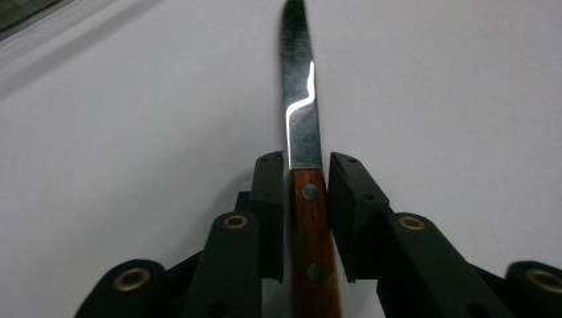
Input: depth from camera for the wooden handle at (312, 244)
Output: 3.4 inches
Input: Need depth of the steel blade at (301, 100) from the camera.
Output: 4.9 inches
Input: The point at (37, 35) is how far from the camera?
Output: 5.4 inches
Input: distance from camera to the point at (504, 149)?
Output: 4.9 inches
